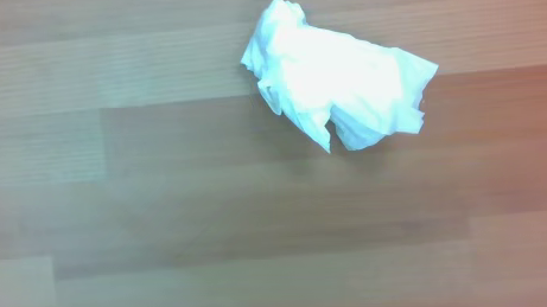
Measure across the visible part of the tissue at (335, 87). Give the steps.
True span ≈ 10.4 cm
Edge pixels: (246, 49), (421, 125)
Span in pixels = √((421 − 246)² + (125 − 49)²) = 191 px
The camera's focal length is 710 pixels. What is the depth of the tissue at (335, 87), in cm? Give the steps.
Depth = focal length × true span / span in pixels = 710 × 10.4 / 191 = 38.7 cm
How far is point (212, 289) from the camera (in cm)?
41.5
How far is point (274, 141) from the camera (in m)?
0.414
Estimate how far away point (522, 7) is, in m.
0.413
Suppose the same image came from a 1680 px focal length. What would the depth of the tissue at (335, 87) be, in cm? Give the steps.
Depth = focal length × true span / span in pixels = 1680 × 10.4 / 191 = 91.5 cm
